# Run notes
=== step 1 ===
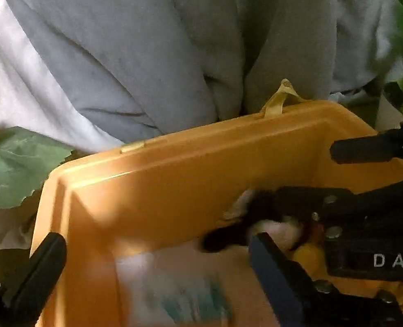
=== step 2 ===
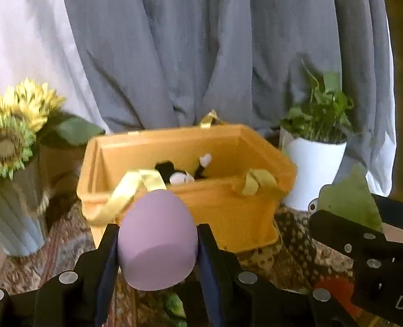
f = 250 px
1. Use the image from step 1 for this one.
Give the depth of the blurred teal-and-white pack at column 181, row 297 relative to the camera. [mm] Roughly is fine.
224
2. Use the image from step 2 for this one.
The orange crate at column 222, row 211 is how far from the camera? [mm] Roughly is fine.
331
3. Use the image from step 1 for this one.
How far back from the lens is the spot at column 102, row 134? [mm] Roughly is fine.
302
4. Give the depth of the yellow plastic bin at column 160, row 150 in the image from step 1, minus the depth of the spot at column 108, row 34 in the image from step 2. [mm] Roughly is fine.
-163
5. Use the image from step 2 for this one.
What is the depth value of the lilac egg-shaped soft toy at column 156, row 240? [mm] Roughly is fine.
97
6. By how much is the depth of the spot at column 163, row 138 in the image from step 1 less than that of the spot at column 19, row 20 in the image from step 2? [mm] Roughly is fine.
71
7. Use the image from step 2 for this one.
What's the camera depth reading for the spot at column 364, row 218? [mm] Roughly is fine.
132
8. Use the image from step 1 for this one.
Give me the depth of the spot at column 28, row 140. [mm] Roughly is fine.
177
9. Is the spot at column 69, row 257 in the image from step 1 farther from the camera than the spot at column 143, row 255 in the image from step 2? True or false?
true
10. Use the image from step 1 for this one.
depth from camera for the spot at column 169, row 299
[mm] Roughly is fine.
223
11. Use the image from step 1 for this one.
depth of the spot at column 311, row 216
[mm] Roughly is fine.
117
